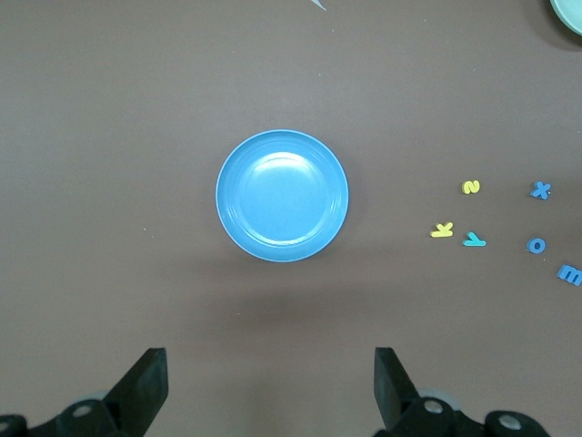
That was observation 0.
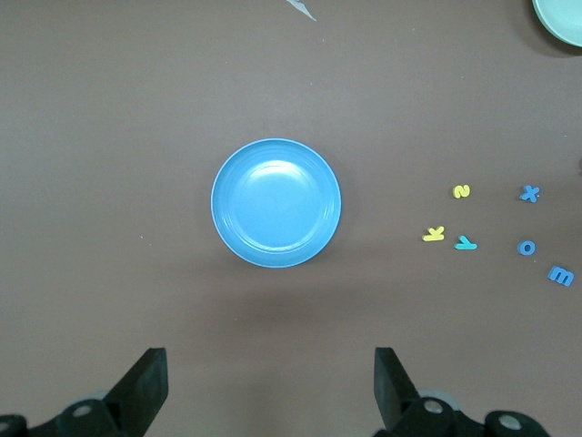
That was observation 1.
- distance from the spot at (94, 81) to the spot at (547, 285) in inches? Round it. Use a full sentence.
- The spot at (94, 81) and the spot at (547, 285) sit about 31 in from each other.
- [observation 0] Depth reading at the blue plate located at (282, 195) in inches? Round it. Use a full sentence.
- The blue plate located at (282, 195) is at a depth of 21 in.
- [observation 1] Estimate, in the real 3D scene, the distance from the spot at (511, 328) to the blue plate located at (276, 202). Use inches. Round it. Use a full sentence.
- The estimated distance from the blue plate located at (276, 202) to the spot at (511, 328) is 18 in.
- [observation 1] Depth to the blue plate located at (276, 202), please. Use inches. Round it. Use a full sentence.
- The range from the camera to the blue plate located at (276, 202) is 22 in.
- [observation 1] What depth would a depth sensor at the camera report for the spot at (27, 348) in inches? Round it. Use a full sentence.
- From the lens, the spot at (27, 348) is about 23 in away.
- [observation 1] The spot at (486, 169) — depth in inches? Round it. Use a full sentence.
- Seen from the camera, the spot at (486, 169) lies at a depth of 22 in.
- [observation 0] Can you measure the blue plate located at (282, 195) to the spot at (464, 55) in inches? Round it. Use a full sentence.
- Going straight from the blue plate located at (282, 195) to the spot at (464, 55) covers 14 in.
